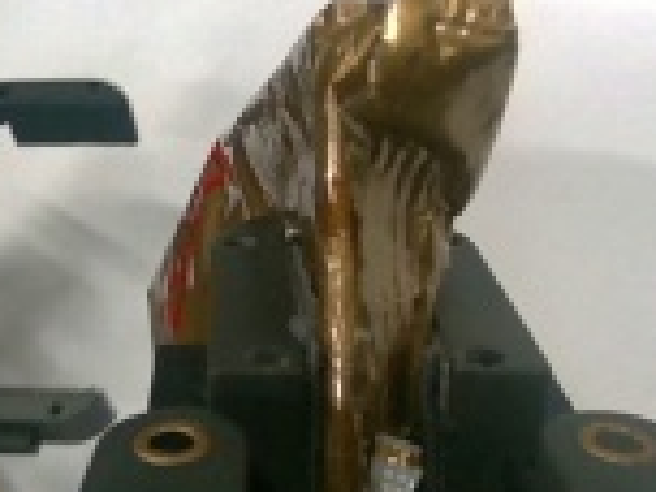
Operator: Tell me the distance from the camera to the packet at (399, 131). In millimeters, please.
Robot: 93 mm
Operator: Where along the depth axis is pixel (390, 412), counting from the camera in millimeters?
Robot: 86 mm
Operator: Okay, how far behind pixel (580, 79) does pixel (79, 148) sit in millimeters?
Robot: 120 mm
Operator: farther from camera: pixel (217, 79) or pixel (433, 153)?
Robot: pixel (217, 79)
Operator: Camera distance of pixel (390, 101) in millimeters?
Robot: 92 mm
